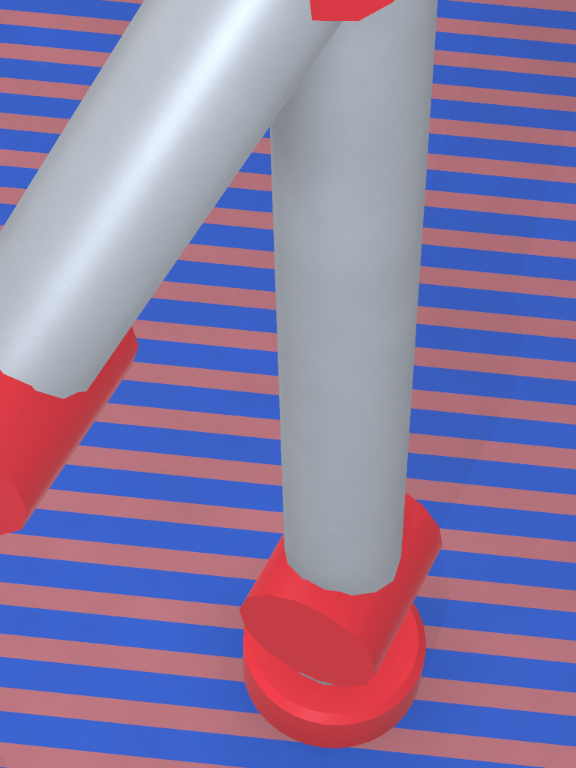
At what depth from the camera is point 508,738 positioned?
91.2 centimetres

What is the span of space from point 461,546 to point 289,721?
0.469ft

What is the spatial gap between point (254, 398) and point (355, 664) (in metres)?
0.23

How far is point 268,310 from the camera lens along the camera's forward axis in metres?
1.05

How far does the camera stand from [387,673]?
35.07 inches

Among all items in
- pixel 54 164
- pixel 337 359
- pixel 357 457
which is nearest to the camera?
pixel 54 164

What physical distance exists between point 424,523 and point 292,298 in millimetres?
217

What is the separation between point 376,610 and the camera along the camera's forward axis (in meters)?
0.82

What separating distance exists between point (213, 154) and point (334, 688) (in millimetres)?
401

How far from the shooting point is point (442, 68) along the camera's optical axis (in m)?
1.16

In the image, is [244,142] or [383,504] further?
[383,504]

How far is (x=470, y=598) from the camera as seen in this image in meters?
0.95

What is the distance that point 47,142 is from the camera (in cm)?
111.6

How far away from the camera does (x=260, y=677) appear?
88.9 cm

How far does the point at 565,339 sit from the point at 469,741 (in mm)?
251

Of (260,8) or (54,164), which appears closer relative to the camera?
(260,8)

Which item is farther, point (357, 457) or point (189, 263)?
point (189, 263)

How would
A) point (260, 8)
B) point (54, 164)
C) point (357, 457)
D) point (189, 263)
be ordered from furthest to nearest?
point (189, 263), point (357, 457), point (54, 164), point (260, 8)

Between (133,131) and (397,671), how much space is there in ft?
1.37

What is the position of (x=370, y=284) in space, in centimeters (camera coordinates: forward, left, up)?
(63.8, -2.8, 3.4)

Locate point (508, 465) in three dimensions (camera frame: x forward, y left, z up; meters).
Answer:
(0.999, -0.118, -0.043)

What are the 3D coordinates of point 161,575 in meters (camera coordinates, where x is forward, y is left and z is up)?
(0.955, 0.065, -0.098)

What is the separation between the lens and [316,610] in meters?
0.80
